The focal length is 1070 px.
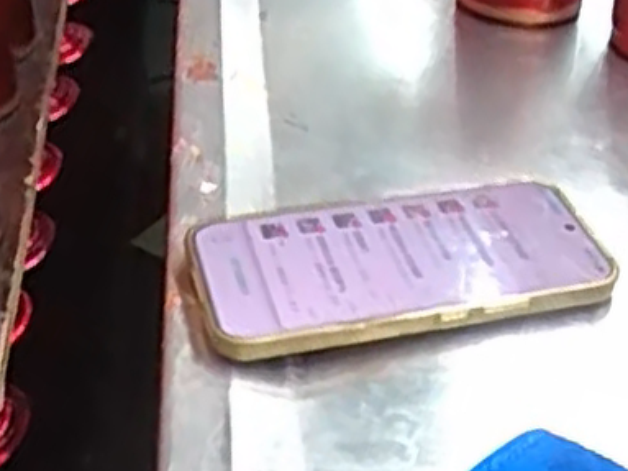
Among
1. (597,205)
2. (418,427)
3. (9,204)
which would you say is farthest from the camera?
(9,204)

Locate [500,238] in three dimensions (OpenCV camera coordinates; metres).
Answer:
(0.075, 0.001, 0.425)

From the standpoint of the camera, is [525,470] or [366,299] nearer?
[525,470]

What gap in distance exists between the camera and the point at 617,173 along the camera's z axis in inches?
19.29

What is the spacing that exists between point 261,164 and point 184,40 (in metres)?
0.12

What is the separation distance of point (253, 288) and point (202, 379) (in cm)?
4.3

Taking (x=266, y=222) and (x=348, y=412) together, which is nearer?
(x=348, y=412)

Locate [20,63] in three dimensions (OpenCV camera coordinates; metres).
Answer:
(-0.225, -0.132, 0.852)

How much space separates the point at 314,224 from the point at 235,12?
8.24 inches

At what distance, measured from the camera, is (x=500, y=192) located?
44.9cm

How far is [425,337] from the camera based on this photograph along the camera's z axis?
0.40 metres

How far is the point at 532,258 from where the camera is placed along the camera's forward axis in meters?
0.42

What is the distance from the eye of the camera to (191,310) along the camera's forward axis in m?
0.40

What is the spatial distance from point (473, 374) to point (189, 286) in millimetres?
111

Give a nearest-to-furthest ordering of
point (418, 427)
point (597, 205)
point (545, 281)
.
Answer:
point (418, 427) < point (545, 281) < point (597, 205)

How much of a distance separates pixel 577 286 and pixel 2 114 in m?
0.53

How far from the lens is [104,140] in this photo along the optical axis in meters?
1.07

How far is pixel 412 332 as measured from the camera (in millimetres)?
400

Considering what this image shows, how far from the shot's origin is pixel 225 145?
499 millimetres

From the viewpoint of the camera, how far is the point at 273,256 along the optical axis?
41.4cm

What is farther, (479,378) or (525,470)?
(479,378)

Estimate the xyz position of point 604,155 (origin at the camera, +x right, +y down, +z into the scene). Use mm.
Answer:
(138, -38, 502)

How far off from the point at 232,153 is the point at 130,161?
0.59 metres
